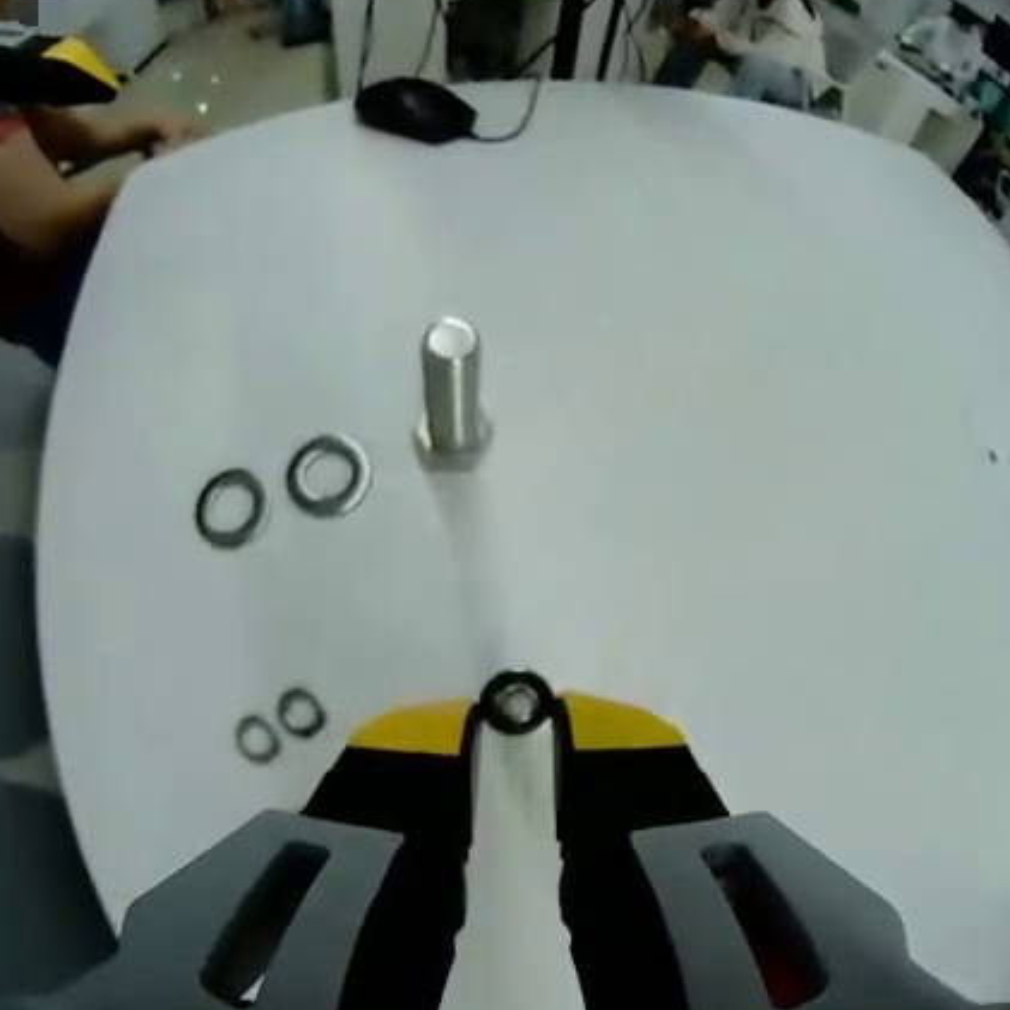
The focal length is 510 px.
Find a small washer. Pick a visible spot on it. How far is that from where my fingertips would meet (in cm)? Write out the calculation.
Where the fingertips would meet: pixel (513, 707), depth ≈ 12.5 cm
Small washer: pixel (332, 442), depth ≈ 21.1 cm
Forward = object depth - fingertip depth = 21.1 - 12.5 = 8.6 cm
Right of the fingertips ≈ -7.6 cm
Down from the fingertips ≈ -7.6 cm
Straight-line distance = √(forward² + right² + down²) = √(8.6² + (-7.6)² + (-7.6)²) = 13.8 cm
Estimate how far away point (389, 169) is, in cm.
30.5
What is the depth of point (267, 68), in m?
2.181
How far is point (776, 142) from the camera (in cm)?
39.4
